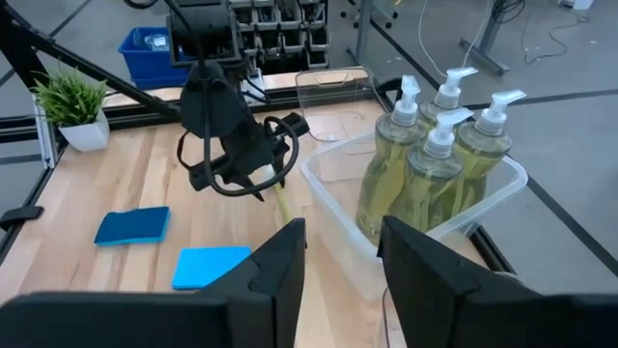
Q: Let me know the depth of the spot at pixel (70, 245).
Options: 0.8 feet | 1.6 feet
A: 1.6 feet
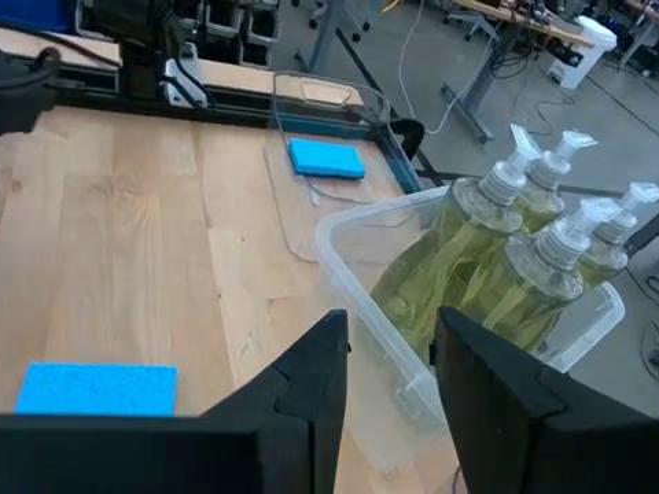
Q: Let me know the depth of the spot at pixel (13, 163).
Options: 1.5 feet | 2.3 feet
A: 1.5 feet
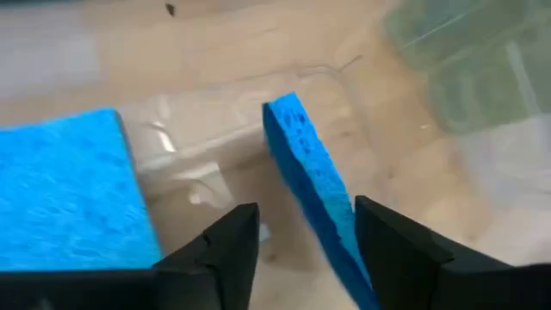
Q: Let me know the depth of the spot at pixel (242, 191).
Options: 1.5 feet | 0.5 feet | 0.9 feet
A: 0.5 feet
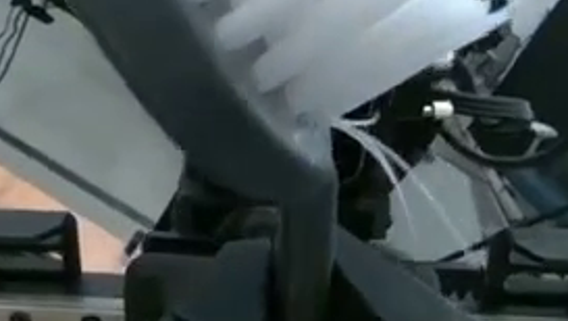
Q: Let me know the depth of the spot at pixel (125, 171).
Options: 16.6 feet | 8.8 feet
A: 8.8 feet
